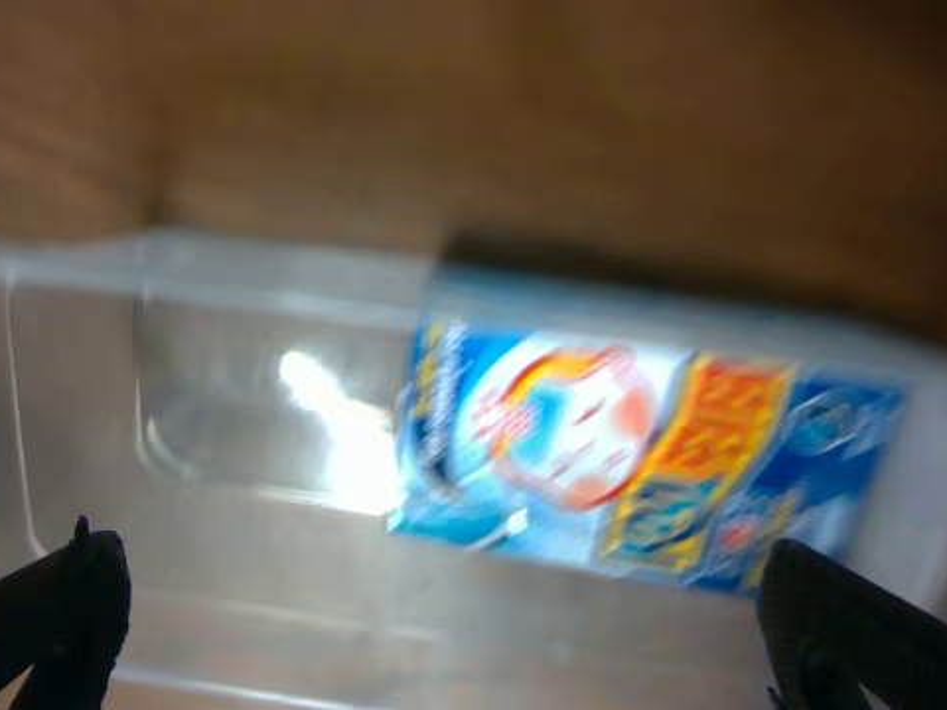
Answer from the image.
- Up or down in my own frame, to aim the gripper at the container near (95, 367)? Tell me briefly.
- It's down.
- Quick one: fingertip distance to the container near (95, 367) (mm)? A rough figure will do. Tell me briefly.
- The container lies roughly 237 millimetres from the fingertips.
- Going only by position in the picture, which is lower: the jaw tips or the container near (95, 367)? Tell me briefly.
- The jaw tips are lower in the picture.
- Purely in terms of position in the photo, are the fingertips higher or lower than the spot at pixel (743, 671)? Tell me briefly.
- The fingertips are higher in the photo.
